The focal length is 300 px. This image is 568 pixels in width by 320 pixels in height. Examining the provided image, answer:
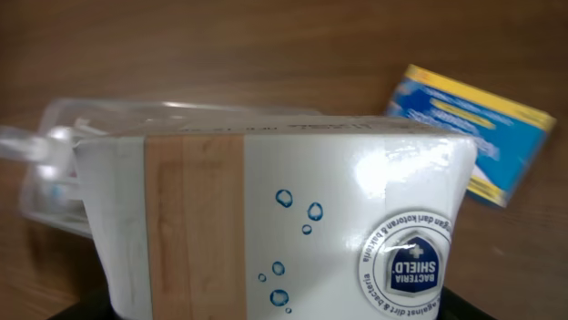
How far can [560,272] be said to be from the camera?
23.0 cm

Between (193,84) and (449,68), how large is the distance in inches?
11.81

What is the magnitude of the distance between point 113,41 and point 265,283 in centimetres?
52.8

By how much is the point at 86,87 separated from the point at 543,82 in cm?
58.1

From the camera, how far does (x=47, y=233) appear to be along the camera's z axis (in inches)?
16.63

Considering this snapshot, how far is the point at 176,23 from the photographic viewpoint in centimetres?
42.5

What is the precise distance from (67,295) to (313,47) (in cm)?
44.9

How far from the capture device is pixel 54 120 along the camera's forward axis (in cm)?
47.0

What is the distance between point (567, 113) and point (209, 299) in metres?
0.323

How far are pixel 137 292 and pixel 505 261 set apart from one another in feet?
0.932

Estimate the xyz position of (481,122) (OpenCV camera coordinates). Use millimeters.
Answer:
(165, -31, 245)

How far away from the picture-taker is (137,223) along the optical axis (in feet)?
0.197

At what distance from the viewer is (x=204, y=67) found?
0.389 metres

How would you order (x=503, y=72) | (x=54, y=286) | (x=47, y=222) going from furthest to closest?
(x=47, y=222), (x=54, y=286), (x=503, y=72)

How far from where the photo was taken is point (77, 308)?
0.058 meters

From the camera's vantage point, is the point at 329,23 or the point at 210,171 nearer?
the point at 210,171

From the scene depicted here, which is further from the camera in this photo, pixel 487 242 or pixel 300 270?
pixel 487 242

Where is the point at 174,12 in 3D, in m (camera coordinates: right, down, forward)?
(-0.162, -0.218, 0.431)

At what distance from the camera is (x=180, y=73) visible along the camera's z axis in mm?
401

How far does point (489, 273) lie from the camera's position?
0.800 feet

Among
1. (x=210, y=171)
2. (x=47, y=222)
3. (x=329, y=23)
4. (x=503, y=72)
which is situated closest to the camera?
(x=210, y=171)

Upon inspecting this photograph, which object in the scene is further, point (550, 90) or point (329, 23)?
point (329, 23)

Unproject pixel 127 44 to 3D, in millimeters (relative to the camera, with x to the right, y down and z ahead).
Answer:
(-242, -179, 450)
